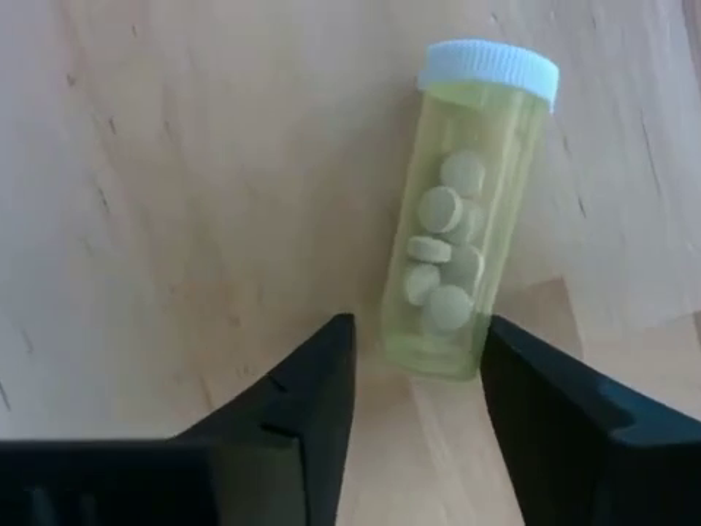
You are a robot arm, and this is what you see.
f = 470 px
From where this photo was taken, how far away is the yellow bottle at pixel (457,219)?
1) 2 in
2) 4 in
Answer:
2
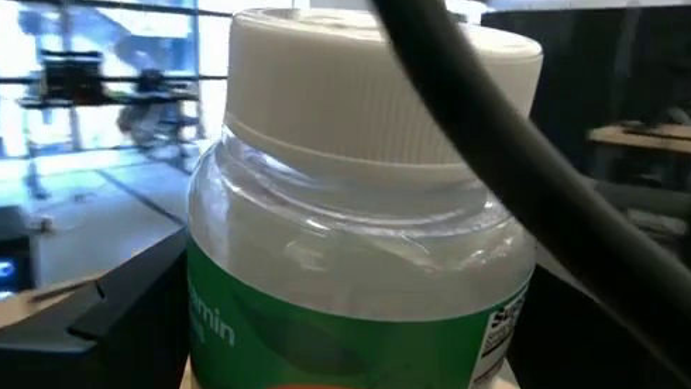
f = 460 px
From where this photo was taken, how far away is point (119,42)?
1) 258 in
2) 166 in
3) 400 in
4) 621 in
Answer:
2
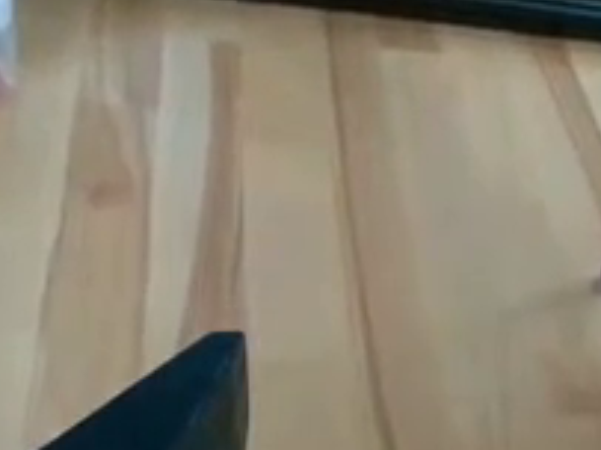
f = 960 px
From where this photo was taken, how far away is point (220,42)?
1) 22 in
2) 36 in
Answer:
1
